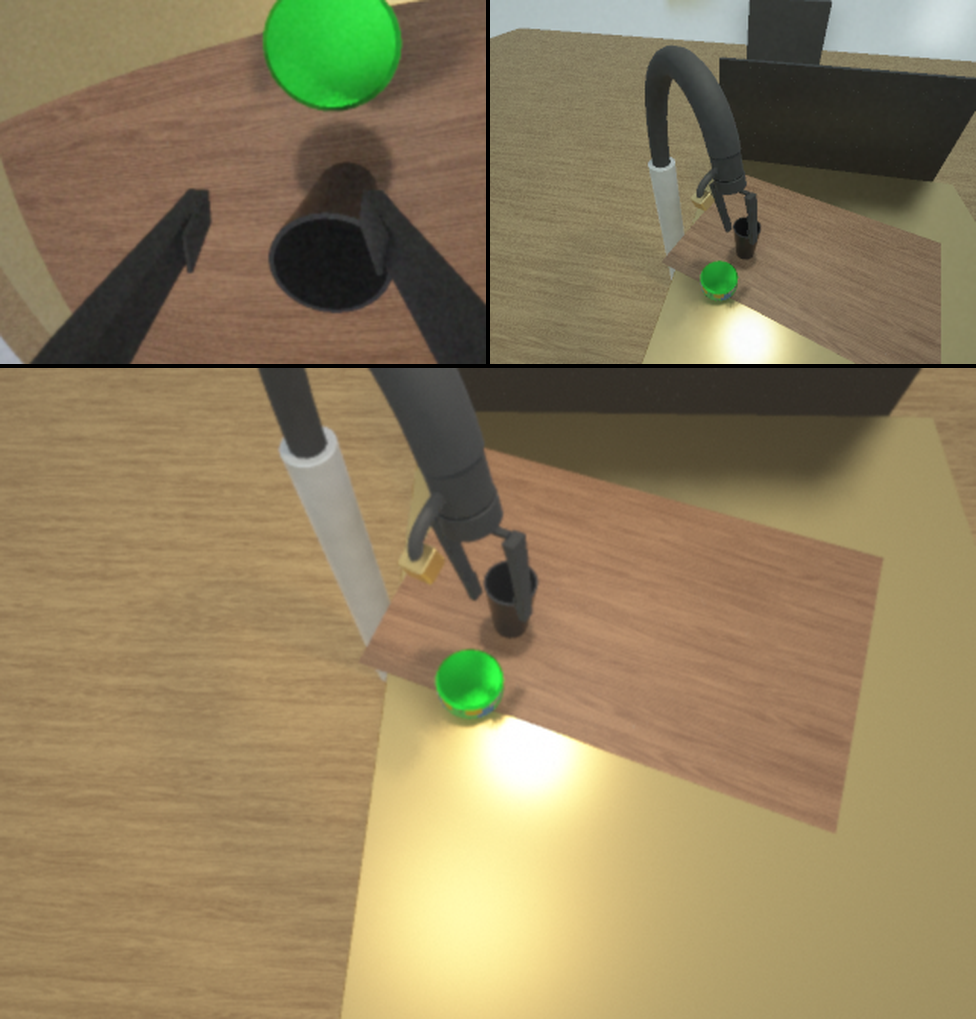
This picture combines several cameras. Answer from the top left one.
| measured fingertip distance to the can | 10.6 cm |
| required TCP move to reach the cup | right 2.9 cm, down 7.0 cm and forward 7.0 cm |
